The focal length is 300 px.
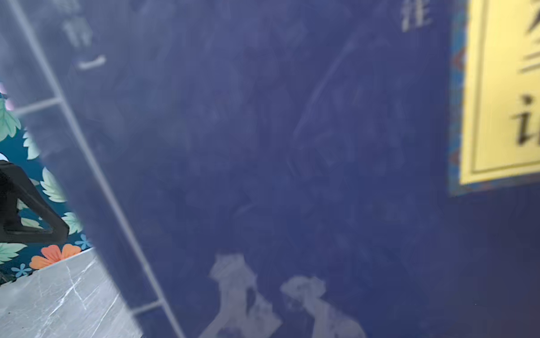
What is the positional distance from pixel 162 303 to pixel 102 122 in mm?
44

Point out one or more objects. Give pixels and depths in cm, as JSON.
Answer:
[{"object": "outermost navy book", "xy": [293, 142], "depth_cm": 6.4}]

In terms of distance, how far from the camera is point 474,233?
72mm

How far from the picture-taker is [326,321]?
8.0 centimetres

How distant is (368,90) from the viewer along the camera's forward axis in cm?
6.1

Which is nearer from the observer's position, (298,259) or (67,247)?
(298,259)

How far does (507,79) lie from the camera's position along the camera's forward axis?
0.197ft

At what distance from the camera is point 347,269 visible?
0.246 ft

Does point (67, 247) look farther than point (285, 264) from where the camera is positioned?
Yes

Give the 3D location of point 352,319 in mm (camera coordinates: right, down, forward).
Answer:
(23, 39, 80)

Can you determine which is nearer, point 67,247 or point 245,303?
point 245,303

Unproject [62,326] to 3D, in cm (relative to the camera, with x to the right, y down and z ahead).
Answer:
(-30.6, 22.0, 44.3)

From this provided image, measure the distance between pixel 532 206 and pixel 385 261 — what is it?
1.40 inches

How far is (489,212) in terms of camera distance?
0.070 m

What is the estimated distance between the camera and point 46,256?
0.644 metres

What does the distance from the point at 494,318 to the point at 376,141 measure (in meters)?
0.061

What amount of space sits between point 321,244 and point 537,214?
0.051 meters

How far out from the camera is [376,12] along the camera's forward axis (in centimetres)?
5.6
